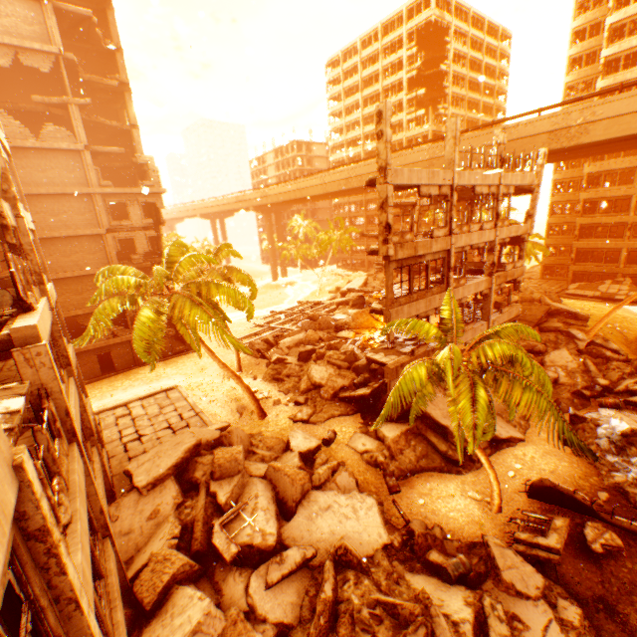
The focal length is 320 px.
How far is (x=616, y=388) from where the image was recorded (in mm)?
17734

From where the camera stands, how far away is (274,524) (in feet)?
35.6

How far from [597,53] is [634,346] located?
3853 centimetres

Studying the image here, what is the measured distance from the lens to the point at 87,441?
39.6 ft

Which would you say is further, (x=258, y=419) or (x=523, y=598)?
(x=258, y=419)

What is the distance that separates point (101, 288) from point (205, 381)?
12.6m

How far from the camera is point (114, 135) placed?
3130 cm

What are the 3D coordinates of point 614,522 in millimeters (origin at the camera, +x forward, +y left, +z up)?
(11703, -10880, -7479)

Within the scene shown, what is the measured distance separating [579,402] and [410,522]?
511 inches

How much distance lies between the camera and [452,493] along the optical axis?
45.3 feet

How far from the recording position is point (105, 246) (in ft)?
87.7

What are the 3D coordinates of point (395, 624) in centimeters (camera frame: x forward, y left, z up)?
(846, -205, -813)

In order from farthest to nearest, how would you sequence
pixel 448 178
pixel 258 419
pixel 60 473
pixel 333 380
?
1. pixel 333 380
2. pixel 258 419
3. pixel 448 178
4. pixel 60 473

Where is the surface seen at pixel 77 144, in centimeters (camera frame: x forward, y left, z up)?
(2419, 1833, 1319)

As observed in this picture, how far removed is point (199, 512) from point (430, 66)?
239 feet

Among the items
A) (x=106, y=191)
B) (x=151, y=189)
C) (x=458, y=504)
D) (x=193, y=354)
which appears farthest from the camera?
(x=193, y=354)

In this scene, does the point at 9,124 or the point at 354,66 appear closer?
the point at 9,124

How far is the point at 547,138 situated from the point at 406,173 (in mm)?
23030

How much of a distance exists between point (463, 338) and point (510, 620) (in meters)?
13.5

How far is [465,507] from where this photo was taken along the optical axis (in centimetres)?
1306

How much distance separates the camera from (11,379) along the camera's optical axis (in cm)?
1198

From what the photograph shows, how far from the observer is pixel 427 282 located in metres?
16.7

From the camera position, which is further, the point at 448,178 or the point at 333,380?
the point at 333,380
